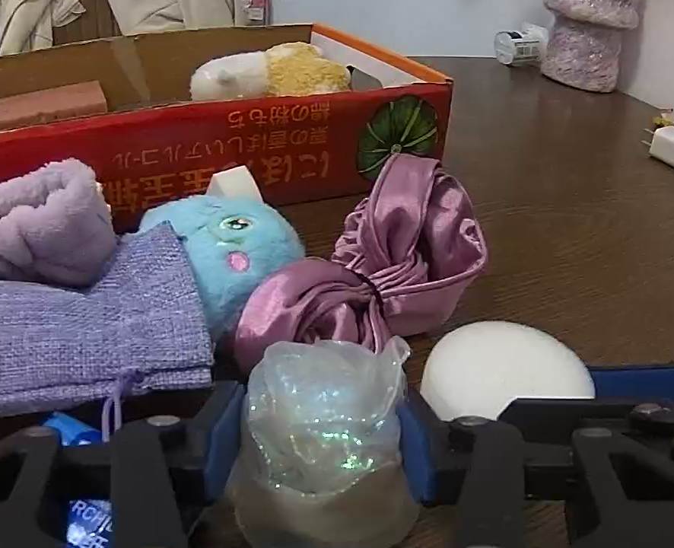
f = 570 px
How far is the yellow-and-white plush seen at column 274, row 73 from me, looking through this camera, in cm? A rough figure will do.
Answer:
44 centimetres
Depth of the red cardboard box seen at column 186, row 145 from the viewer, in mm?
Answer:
286 millimetres
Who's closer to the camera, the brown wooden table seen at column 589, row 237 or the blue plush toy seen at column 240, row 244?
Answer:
the blue plush toy
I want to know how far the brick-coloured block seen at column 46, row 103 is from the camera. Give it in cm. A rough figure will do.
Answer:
39 centimetres
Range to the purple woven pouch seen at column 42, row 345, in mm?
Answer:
167 millimetres
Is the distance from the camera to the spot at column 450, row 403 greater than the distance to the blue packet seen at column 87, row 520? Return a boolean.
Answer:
true
